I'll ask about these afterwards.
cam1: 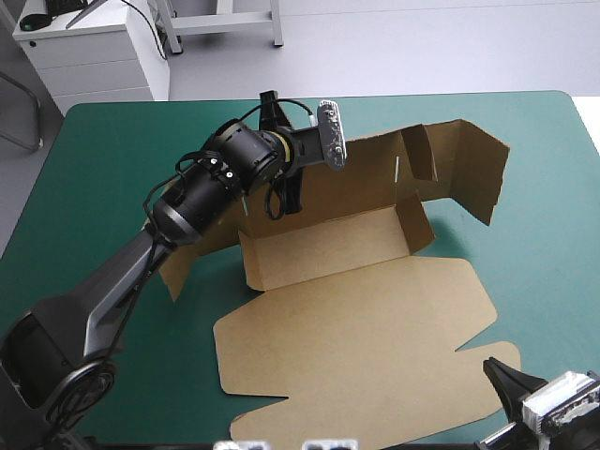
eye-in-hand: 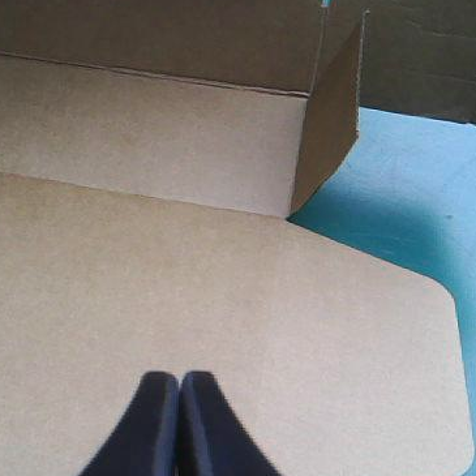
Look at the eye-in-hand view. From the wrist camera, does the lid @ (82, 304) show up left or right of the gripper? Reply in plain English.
Left, that's it.

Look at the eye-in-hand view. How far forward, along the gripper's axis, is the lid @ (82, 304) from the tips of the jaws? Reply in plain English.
The lid @ (82, 304) is 8.3 inches ahead.

